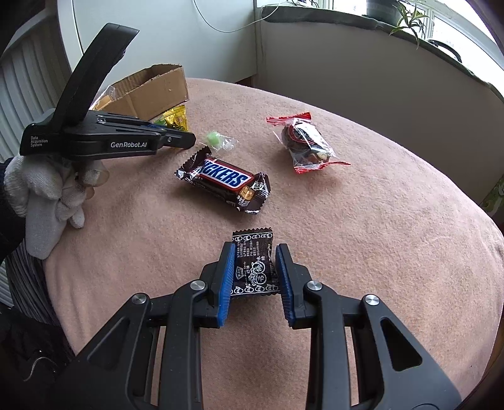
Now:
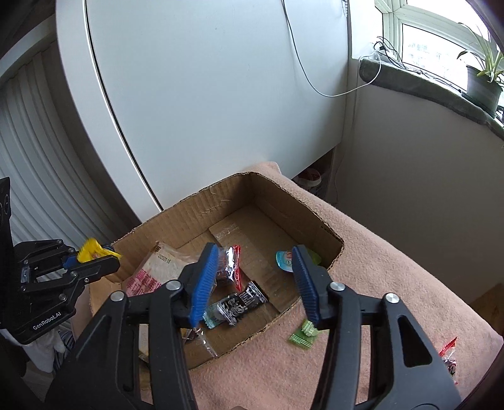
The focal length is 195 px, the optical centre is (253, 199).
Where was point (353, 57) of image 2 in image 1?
[258, 6]
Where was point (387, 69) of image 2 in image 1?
[283, 8]
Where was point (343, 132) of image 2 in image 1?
[257, 65]
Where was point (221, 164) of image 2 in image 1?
hidden
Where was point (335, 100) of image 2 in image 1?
[241, 38]
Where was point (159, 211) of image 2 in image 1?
hidden
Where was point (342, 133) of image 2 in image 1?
[256, 66]
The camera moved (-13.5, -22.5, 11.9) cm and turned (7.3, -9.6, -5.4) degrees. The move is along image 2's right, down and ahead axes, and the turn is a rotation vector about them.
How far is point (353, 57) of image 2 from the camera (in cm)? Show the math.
Same point in image 1: (258, 6)
Lens distortion: too large to triangulate
Estimated depth: about 41.3 cm
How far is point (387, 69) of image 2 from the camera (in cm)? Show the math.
Same point in image 1: (283, 8)
Lens distortion: too large to triangulate
Estimated depth: about 35.0 cm
